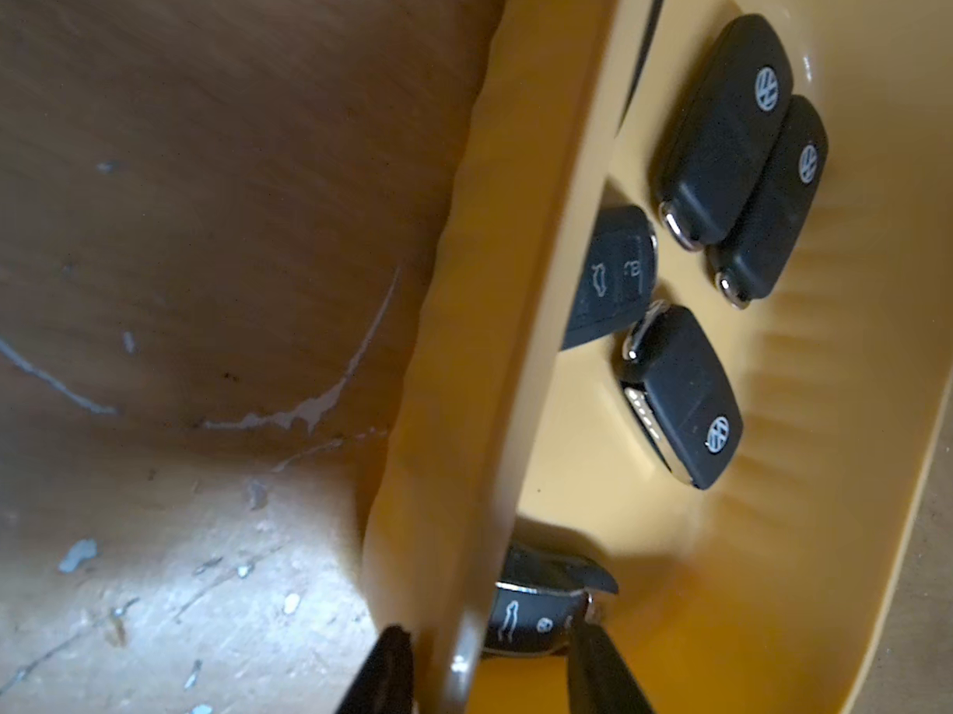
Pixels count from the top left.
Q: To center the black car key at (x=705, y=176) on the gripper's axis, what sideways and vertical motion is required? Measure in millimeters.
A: Right: 68 mm, up: 60 mm
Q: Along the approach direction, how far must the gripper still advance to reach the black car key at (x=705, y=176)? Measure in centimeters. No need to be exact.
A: Approx. 10 cm
